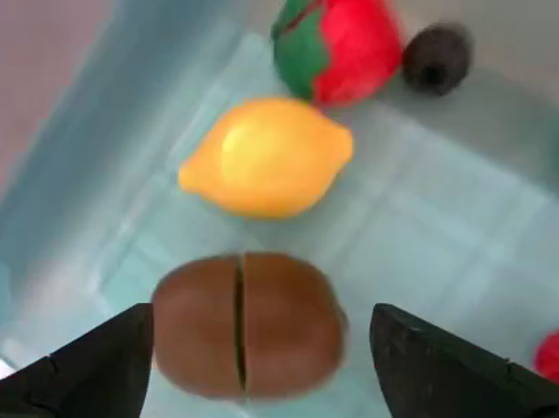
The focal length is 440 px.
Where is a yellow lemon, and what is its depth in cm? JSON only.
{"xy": [265, 154], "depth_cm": 13.3}
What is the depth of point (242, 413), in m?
0.17
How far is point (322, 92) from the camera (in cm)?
14.6
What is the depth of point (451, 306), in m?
0.16
